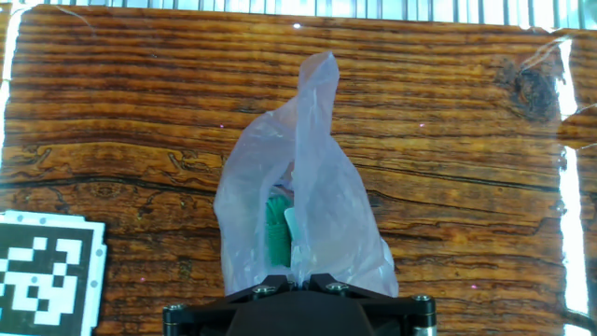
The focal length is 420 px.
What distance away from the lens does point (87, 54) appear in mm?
634

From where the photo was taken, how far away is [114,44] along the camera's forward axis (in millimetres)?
637

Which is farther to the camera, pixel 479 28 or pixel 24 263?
pixel 479 28

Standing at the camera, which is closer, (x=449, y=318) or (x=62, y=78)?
(x=449, y=318)

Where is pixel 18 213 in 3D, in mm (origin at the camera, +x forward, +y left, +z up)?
(593, 399, -55)

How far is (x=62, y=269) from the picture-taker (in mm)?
581

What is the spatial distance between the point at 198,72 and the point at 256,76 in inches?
3.47

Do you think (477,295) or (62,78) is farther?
(62,78)

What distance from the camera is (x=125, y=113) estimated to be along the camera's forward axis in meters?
0.621

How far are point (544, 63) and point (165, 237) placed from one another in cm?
61.8

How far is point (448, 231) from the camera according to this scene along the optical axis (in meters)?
0.600

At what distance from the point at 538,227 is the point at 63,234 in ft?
2.195

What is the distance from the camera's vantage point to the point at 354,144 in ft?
2.027

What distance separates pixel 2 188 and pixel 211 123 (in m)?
0.310

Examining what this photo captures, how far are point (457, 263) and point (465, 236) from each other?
4.0 cm

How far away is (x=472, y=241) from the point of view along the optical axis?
0.598m

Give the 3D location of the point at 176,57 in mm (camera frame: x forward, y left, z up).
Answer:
(635, 188, 175)

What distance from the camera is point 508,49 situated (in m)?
0.645

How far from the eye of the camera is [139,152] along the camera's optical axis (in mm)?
613

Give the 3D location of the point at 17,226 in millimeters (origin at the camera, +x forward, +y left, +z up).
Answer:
(588, 397, -73)

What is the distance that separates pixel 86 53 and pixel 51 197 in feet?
0.716
